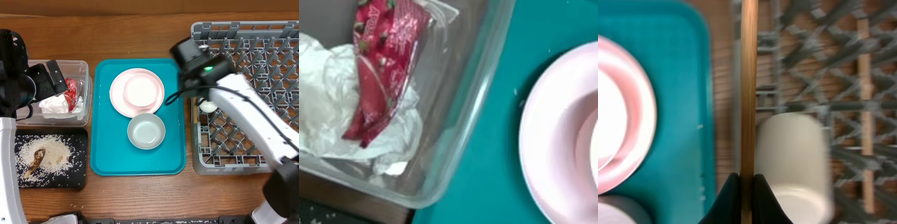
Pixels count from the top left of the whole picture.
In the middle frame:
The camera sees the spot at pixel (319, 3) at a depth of 0.38 m.
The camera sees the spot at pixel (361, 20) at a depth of 0.37 m.
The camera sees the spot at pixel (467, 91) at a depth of 0.37 m.
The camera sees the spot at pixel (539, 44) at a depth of 0.43 m.
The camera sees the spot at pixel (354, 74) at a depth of 0.35 m.
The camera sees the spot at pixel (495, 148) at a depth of 0.41 m.
